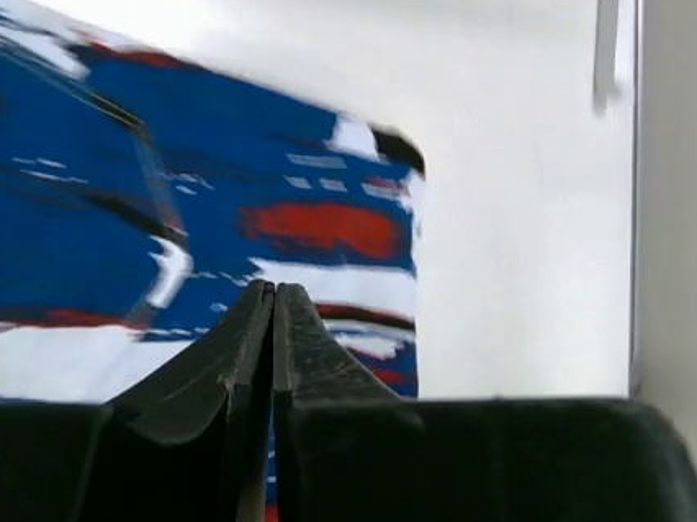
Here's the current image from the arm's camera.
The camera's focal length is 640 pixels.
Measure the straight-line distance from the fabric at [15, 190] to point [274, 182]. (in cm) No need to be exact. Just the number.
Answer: 13
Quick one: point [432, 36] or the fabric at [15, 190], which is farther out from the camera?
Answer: point [432, 36]
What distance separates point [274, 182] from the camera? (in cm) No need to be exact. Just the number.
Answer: 33
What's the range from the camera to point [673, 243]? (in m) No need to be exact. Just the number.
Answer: 0.75
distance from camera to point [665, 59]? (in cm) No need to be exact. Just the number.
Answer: 72
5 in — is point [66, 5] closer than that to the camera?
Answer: Nope
